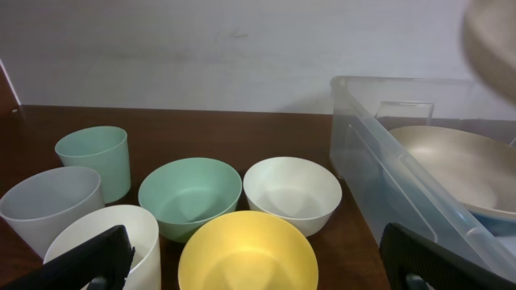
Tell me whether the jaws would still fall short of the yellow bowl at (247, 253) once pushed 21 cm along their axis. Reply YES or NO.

NO

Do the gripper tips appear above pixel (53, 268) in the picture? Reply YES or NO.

YES

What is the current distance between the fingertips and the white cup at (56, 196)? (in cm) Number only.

28.0

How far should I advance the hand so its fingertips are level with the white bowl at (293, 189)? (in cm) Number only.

24.2

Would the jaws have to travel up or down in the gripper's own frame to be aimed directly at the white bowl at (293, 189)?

down

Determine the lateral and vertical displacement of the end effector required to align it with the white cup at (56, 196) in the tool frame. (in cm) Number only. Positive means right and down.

[-21.4, 9.8]

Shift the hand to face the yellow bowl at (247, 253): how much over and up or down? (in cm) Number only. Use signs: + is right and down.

[-1.1, 15.7]

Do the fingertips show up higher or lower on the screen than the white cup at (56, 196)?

lower

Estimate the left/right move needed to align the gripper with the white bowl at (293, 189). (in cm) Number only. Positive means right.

5.0

